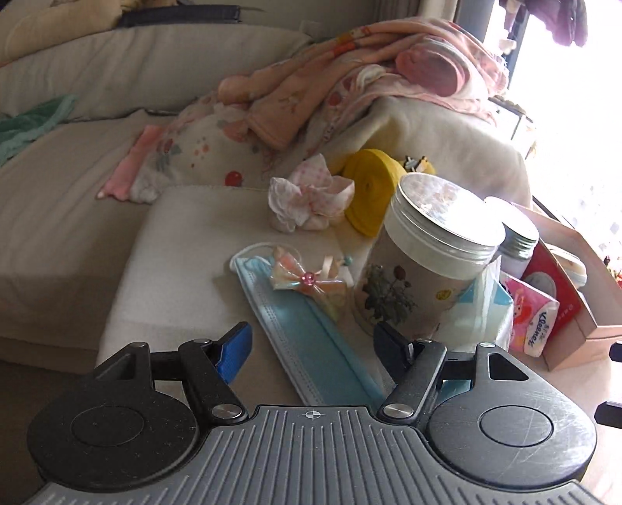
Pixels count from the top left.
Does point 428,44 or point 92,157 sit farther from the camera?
Point 92,157 is the more distant one.
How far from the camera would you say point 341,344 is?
Depth: 0.181 m.
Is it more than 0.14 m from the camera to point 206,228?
yep
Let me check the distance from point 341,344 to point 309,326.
Best guess: 0.024 m.
